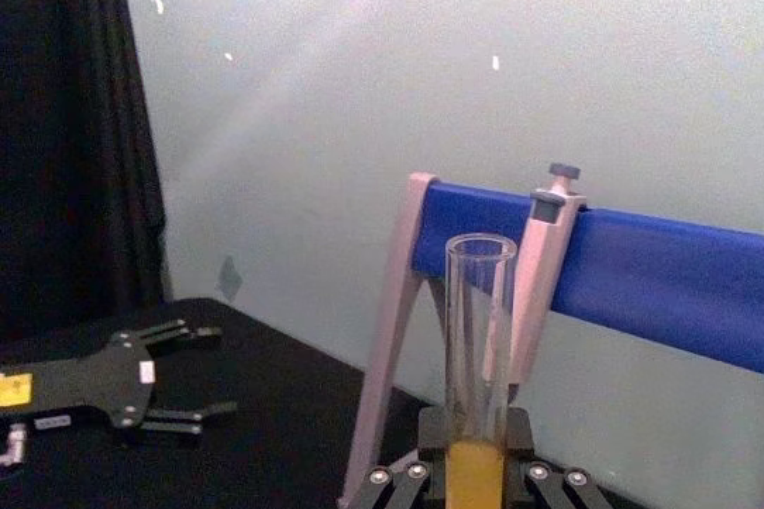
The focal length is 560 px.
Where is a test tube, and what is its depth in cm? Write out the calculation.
Pixel: (487, 364)
Edges: (446, 385), (508, 385)
Apparent span = 508 - 446 = 62 px
Actual span: about 1.5 cm
Distance from the camera = focal length * actual span / apparent span = 560 * 1.5 / 62 = 13.5 cm
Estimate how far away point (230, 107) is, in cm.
75.9
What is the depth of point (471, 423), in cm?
13.5
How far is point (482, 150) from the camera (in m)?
0.514
